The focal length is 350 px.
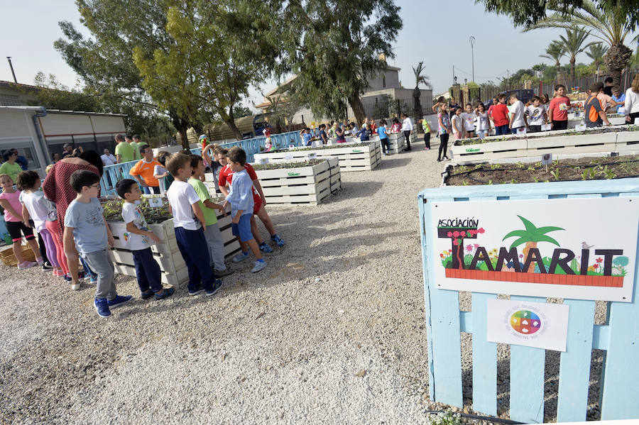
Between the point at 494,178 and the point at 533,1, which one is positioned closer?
the point at 494,178

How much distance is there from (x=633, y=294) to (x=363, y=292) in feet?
8.56

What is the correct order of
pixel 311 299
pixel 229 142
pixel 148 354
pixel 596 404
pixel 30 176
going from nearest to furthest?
pixel 596 404, pixel 148 354, pixel 311 299, pixel 30 176, pixel 229 142

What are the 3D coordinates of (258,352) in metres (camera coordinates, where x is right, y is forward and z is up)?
(-0.57, 3.22, -1.30)

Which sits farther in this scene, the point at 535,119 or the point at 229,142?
the point at 229,142

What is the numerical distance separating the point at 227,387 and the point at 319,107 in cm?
1988

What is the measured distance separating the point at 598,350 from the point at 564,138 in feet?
20.7

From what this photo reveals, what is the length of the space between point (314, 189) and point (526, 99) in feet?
73.7

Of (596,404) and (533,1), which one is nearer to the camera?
(596,404)

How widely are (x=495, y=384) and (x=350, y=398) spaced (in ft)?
3.30

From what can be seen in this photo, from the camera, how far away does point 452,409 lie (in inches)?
92.6

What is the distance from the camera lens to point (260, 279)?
4738 millimetres

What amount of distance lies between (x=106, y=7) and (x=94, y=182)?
30707 mm

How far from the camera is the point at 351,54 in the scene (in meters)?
19.2

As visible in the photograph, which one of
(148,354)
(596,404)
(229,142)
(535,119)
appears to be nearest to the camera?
(596,404)

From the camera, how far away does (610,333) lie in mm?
1848

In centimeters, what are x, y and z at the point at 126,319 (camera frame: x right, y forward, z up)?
(-228, 409, -127)

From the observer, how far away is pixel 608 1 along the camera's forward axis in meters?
11.1

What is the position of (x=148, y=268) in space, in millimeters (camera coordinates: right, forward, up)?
(-2136, 4301, -699)

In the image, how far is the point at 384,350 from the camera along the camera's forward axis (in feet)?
10.0

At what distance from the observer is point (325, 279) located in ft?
14.8

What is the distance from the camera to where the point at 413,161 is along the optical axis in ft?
43.9

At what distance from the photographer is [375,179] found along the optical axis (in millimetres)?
10820
